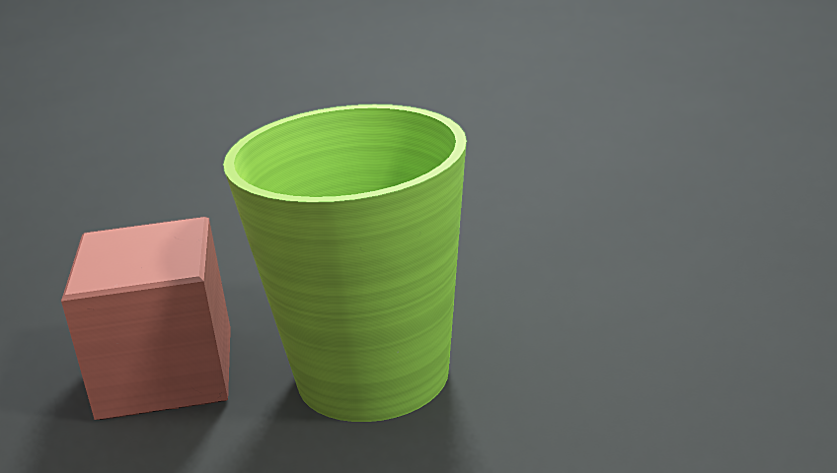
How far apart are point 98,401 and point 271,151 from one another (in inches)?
3.82

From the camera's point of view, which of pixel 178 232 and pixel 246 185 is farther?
pixel 178 232

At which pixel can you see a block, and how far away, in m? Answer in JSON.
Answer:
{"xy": [149, 318], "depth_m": 0.324}

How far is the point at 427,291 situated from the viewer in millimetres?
309

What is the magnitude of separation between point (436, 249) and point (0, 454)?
15.2cm

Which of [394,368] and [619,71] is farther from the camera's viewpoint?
[619,71]

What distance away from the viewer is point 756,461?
0.297 m

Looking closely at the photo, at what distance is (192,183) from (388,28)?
9.78 inches

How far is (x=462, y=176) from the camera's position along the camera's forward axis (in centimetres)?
30.8

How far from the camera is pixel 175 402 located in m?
0.339

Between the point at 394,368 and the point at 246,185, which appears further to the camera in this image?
the point at 394,368

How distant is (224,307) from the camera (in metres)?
0.370

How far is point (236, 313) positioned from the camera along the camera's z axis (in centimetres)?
39.2

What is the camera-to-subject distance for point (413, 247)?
29.6cm

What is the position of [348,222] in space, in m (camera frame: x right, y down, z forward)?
(-0.019, -0.004, 0.284)

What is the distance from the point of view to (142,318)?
1.063 feet

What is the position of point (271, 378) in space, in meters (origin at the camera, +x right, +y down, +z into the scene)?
(-0.049, 0.048, 0.352)

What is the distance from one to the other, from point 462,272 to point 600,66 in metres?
0.242
